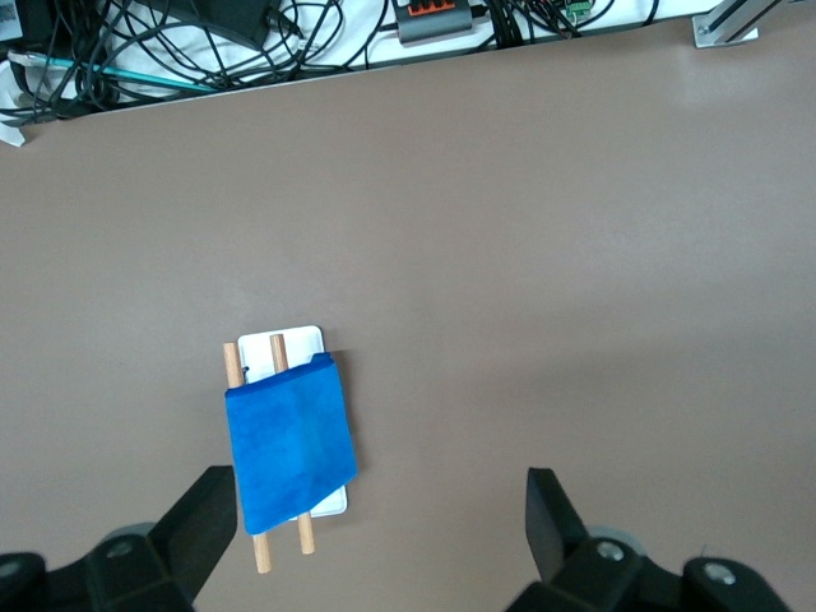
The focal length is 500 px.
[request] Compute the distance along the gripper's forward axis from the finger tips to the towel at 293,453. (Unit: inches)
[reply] approx. 13.7 in
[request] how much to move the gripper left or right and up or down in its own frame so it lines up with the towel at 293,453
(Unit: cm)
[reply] left by 11.5 cm, down by 11.9 cm
